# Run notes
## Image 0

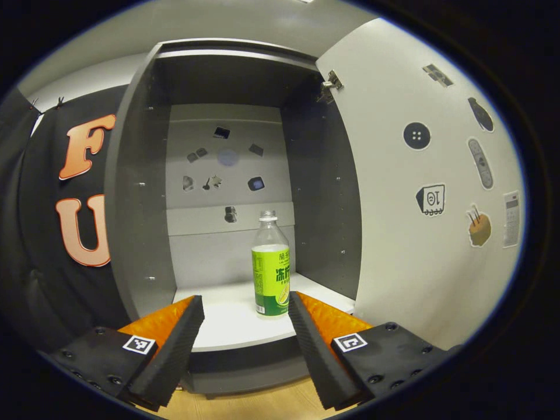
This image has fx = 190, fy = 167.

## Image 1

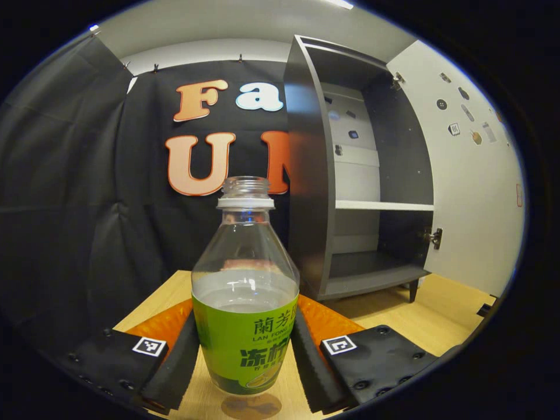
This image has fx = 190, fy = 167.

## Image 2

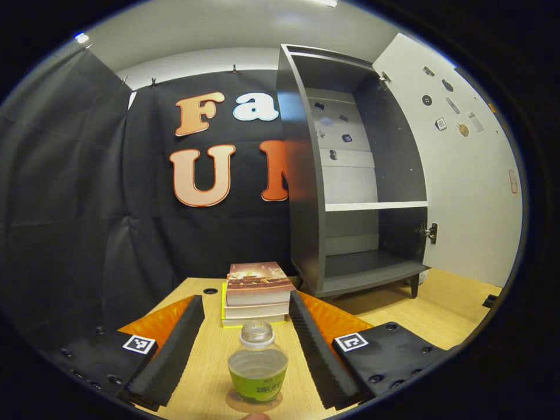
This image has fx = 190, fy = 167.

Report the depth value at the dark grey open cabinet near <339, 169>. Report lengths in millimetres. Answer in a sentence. It's 685 millimeters away.
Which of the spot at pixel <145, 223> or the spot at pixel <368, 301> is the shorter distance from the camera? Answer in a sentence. The spot at pixel <368, 301> is closest.
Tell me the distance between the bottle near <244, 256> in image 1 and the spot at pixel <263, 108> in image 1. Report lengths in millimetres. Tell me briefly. Around 859 millimeters, point to point.
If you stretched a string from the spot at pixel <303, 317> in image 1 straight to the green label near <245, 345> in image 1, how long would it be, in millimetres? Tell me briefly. roughly 43 millimeters
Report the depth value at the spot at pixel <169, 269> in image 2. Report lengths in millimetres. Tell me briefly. Close to 762 millimeters.
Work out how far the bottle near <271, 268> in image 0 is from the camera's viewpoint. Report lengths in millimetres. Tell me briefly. Roughly 277 millimeters.
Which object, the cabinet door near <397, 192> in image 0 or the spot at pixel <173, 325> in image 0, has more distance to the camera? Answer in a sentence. It would be the cabinet door near <397, 192> in image 0.
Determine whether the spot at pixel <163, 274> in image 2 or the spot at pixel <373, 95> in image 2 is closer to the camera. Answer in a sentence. The spot at pixel <373, 95> in image 2 is closest.
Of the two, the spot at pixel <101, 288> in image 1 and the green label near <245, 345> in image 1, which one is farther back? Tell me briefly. The spot at pixel <101, 288> in image 1, I'd say.
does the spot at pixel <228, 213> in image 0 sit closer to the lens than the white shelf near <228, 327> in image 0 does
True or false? False.
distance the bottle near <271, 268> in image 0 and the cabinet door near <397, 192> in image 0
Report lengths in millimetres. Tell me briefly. Best guess: 227 millimeters.
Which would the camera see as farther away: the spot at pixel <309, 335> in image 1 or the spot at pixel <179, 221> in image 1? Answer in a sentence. The spot at pixel <179, 221> in image 1 is further.
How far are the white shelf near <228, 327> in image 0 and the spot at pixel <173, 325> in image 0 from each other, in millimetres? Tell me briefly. Estimated: 216 millimeters.
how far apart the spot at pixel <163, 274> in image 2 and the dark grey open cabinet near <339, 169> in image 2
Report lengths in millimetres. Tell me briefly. About 958 millimeters, straight-line.
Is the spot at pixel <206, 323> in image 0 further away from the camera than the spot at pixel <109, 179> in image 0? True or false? True.
